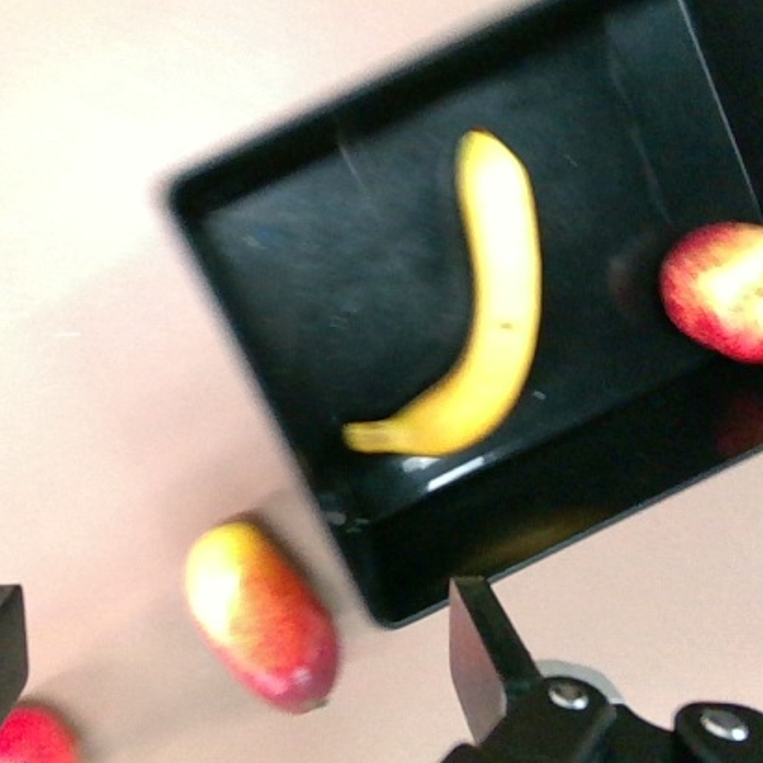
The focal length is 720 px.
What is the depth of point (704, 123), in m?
0.421
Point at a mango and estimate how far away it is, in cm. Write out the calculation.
Location: (258, 609)
Edges: (198, 541), (326, 698)
Size in the image = √((326 − 198)² + (698 − 541)²) = 203 px
Actual size ≈ 11.7 cm
Depth = focal length × actual size ÷ size in the image = 720 × 11.7 ÷ 203 = 41.5 cm
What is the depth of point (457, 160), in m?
0.418
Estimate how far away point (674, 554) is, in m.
0.461
